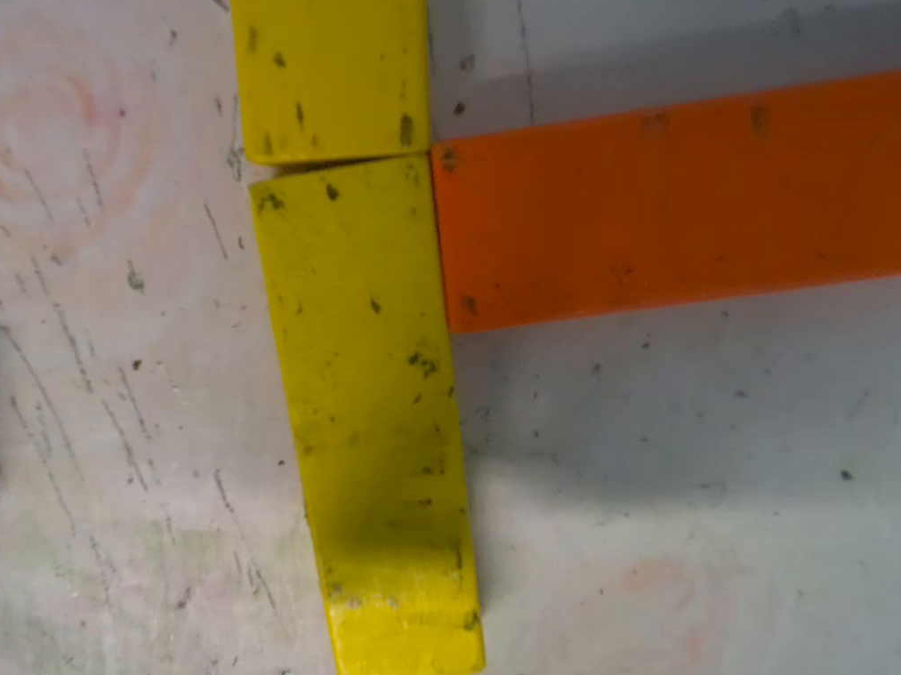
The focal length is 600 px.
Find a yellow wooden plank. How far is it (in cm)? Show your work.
Location: (347, 232)
Endpoints: (293, 434), (457, 412)
Span in pixels = sqrt((457 - 293)^2 + (434 - 412)^2) = 165 px
Physical span: about 2.9 cm
Depth = focal length * physical span / span in pixels = 600 * 2.9 / 165 = 10.5 cm
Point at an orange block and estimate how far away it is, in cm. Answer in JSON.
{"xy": [845, 180], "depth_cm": 9.2}
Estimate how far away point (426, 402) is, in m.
0.104
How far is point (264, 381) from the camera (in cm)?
12.0
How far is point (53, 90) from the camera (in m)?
0.109
